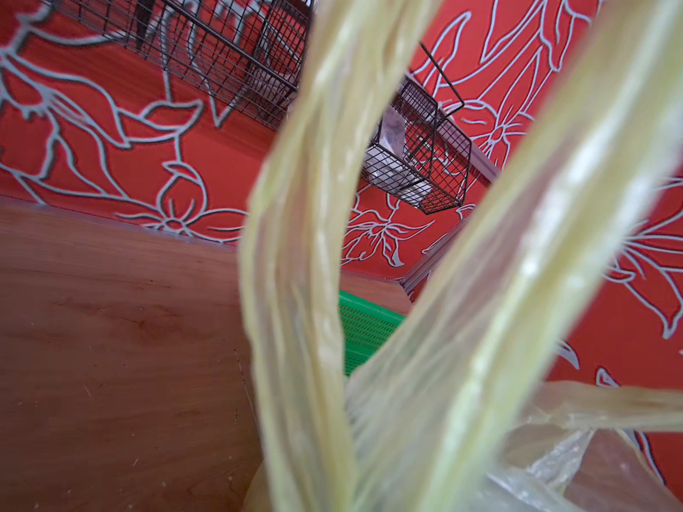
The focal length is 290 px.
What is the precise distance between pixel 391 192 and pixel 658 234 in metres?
0.564

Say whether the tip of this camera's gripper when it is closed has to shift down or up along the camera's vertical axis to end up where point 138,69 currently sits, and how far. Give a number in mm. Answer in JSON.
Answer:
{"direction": "up", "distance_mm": 246}

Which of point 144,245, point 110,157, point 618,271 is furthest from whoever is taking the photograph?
point 618,271

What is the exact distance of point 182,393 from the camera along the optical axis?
0.334m

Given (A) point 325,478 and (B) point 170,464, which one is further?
(B) point 170,464

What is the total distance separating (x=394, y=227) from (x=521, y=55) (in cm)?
39.3

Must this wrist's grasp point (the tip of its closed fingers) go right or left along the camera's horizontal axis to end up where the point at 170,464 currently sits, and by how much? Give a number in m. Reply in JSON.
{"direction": "left", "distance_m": 0.169}

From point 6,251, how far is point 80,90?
0.606 feet

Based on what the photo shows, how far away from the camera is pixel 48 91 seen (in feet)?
0.980

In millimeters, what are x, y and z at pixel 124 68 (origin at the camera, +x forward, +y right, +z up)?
(312, -242, 195)

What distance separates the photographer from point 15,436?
9.35 inches

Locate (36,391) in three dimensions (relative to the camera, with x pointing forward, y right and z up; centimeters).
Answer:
(26.1, -27.7, -11.5)

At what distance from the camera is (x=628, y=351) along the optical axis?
56.7 cm

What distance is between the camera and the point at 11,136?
0.311 metres

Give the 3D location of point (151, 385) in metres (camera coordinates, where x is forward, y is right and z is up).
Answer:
(0.320, -0.211, -0.134)

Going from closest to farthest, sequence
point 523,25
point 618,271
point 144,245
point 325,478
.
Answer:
1. point 325,478
2. point 144,245
3. point 523,25
4. point 618,271

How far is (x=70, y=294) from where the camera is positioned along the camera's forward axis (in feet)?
1.069

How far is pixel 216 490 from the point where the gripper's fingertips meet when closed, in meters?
0.295

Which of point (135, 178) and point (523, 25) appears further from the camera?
point (523, 25)

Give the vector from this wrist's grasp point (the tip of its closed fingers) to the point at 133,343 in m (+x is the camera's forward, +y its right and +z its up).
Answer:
(0.238, -0.242, -0.047)

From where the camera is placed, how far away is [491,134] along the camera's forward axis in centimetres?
61.6

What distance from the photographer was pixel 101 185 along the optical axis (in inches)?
15.25

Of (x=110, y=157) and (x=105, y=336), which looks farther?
(x=110, y=157)

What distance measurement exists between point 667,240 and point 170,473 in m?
0.863

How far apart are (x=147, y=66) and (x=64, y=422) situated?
348 millimetres

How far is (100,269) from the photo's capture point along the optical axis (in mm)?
360

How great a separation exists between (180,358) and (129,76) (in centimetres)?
31.4
